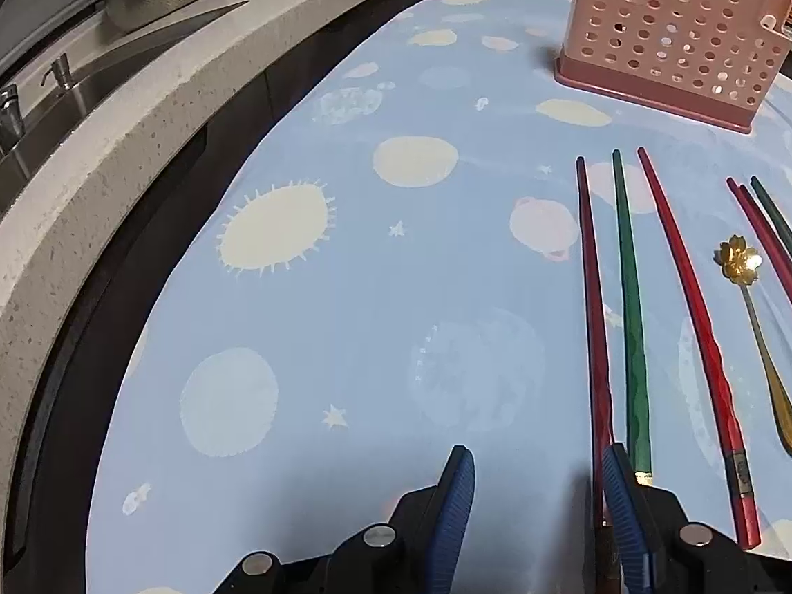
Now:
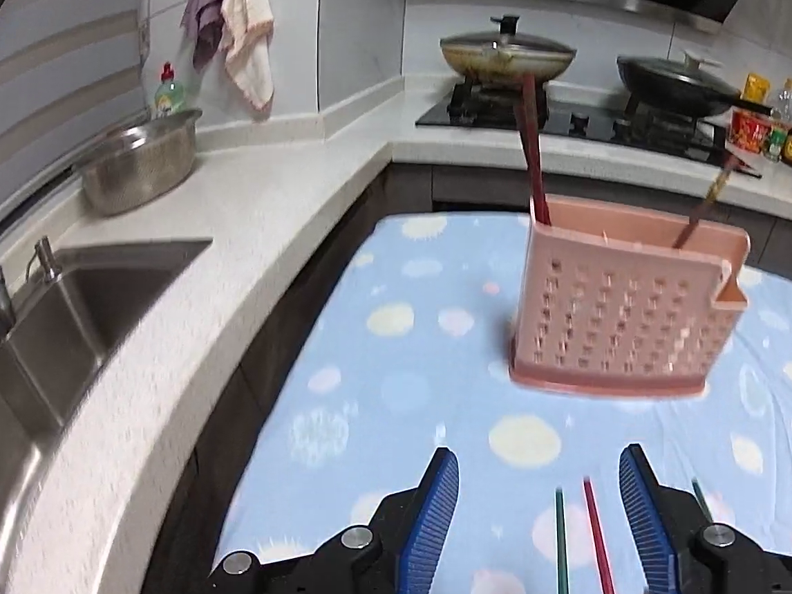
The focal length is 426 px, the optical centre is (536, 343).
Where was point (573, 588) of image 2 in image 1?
[636, 234]
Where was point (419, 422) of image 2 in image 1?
[460, 96]
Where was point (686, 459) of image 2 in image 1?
[740, 166]
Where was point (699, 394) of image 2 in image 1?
[745, 132]
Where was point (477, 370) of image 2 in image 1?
[521, 71]
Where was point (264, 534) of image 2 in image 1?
[267, 183]
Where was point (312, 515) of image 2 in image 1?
[328, 159]
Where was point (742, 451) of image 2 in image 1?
out of view
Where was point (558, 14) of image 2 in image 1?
out of view
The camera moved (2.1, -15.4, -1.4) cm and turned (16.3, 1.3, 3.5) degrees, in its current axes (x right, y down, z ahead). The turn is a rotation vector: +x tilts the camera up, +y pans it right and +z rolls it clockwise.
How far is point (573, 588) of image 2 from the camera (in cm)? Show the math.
In image 1: (636, 234)
Lens distortion: too large to triangulate
Depth by eye ~ 23.6 cm
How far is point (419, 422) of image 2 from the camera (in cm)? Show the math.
In image 1: (460, 96)
Lens distortion: too large to triangulate
Depth by eye ~ 31.5 cm
